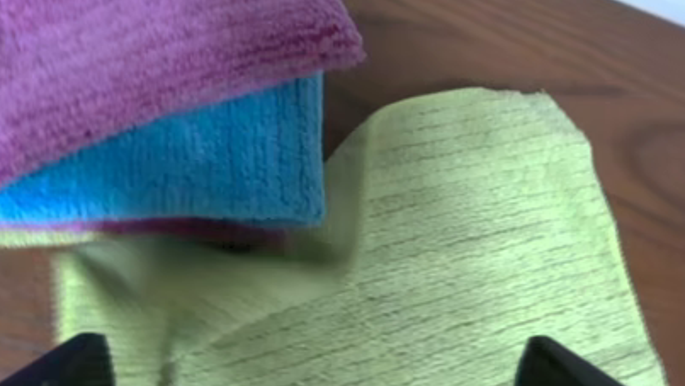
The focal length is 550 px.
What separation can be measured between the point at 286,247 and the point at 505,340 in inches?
4.44

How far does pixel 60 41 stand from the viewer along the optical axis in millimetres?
137

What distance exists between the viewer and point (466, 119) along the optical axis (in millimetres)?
292

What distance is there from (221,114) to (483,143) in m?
0.164

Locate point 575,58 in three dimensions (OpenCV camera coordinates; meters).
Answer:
(0.137, -0.079, 0.329)

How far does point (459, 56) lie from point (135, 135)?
7.77 inches

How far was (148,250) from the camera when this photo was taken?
224 millimetres

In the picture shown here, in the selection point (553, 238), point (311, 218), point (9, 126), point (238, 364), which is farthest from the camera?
point (553, 238)

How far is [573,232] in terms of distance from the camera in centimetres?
29.5

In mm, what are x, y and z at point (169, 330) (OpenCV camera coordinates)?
(-69, 55, 219)

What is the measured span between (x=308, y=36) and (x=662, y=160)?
259mm

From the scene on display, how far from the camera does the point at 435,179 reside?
0.908 feet

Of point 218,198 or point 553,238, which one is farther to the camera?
point 553,238

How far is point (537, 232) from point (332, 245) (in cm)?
11.1

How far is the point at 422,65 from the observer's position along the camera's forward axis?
0.292 meters

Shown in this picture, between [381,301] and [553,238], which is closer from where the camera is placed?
[381,301]

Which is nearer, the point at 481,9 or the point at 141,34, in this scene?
the point at 141,34

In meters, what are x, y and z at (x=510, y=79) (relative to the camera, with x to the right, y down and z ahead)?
(0.093, -0.063, 0.309)

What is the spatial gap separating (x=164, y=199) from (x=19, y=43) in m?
0.056

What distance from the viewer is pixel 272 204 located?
17.0 cm

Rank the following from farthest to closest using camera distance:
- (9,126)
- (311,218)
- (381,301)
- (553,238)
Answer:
(553,238)
(381,301)
(311,218)
(9,126)

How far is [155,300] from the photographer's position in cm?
22.0

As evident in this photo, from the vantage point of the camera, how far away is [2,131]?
127 millimetres
